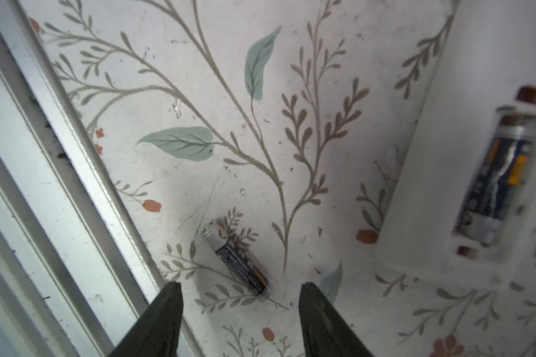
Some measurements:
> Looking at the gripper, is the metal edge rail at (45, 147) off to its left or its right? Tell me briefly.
Confirmed: left.
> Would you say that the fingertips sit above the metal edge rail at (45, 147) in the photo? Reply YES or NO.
NO.
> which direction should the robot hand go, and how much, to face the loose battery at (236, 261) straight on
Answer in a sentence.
Shift it 0.1 centimeters to the left and 0.1 centimeters up.
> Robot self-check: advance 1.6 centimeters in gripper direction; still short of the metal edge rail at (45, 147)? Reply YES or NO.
YES
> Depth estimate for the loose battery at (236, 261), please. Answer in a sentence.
I'd say 10.9 centimeters.
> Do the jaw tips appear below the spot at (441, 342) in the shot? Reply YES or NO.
NO.
